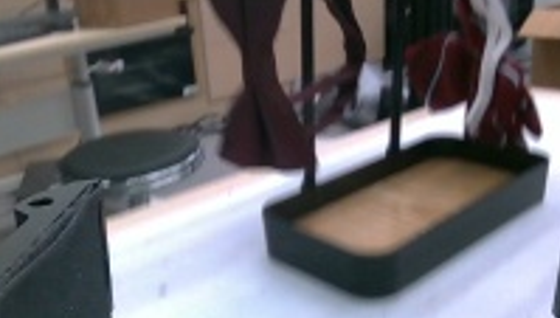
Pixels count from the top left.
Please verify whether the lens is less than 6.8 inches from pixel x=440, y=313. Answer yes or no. No.
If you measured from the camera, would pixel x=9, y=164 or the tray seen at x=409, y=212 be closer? The tray seen at x=409, y=212.
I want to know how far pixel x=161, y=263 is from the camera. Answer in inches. 15.1 inches.
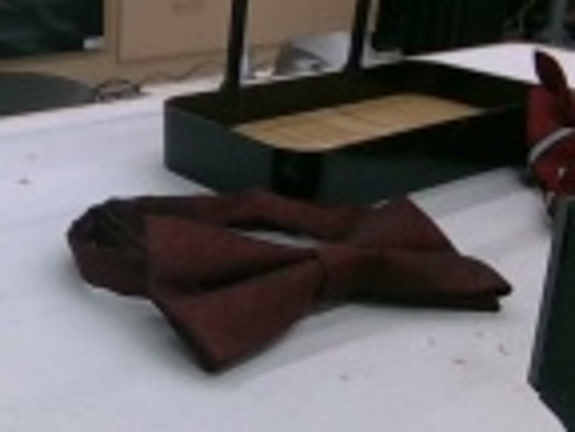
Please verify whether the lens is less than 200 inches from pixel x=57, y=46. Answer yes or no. Yes.
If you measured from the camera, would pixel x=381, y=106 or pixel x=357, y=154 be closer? Pixel x=357, y=154.
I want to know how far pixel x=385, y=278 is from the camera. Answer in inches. 11.6 inches.
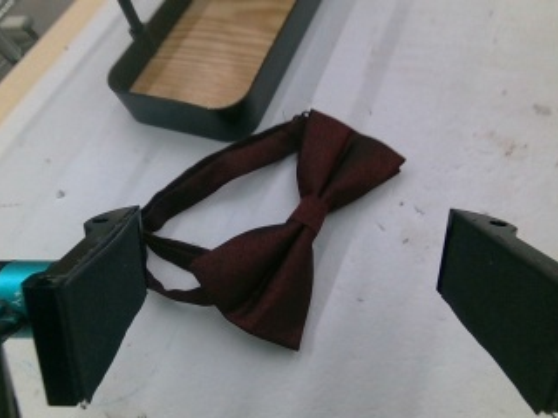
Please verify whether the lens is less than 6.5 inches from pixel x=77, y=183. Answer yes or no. No.
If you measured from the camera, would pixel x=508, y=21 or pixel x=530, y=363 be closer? Pixel x=530, y=363.
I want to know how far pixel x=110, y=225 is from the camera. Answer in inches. 3.3 inches.
